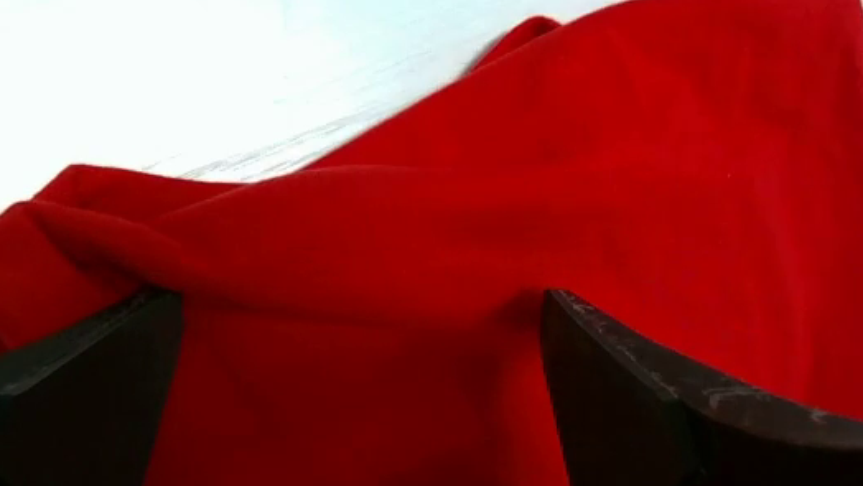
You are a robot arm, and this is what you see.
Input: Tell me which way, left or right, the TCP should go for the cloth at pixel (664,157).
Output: right
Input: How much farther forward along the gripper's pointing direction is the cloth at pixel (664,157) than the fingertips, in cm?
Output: 4.3cm
